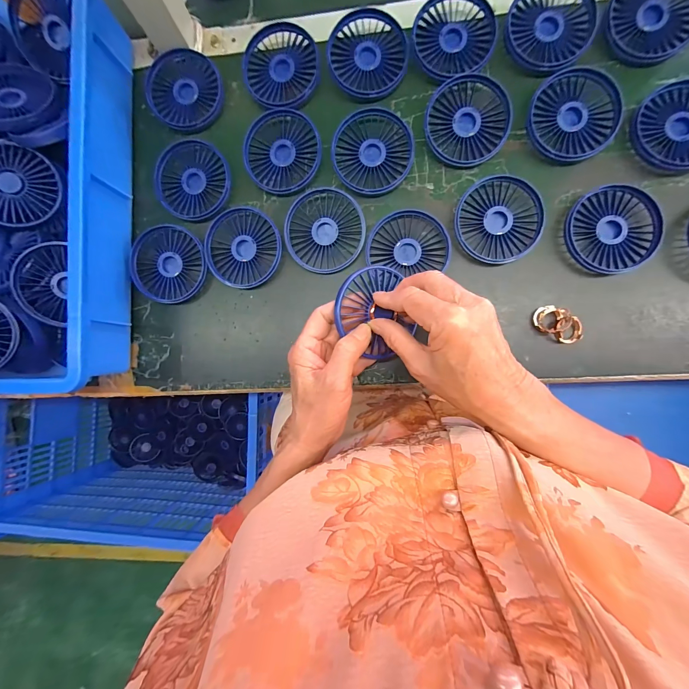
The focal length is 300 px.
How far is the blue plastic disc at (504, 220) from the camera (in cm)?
31.9
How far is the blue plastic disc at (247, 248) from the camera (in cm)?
34.6
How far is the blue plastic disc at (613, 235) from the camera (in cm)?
31.1
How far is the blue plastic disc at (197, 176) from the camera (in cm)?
34.9
